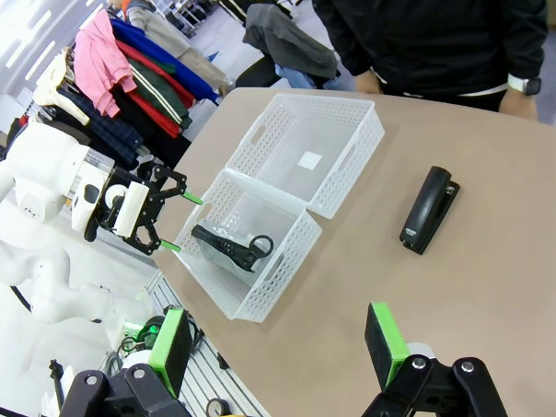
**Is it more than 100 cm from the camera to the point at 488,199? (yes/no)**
No.

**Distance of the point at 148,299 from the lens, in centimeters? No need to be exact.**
105 cm.

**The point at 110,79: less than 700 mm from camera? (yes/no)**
No.

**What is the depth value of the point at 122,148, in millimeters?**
1875 mm.

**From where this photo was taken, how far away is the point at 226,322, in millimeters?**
602 mm.

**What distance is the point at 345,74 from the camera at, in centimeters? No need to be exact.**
234 cm.

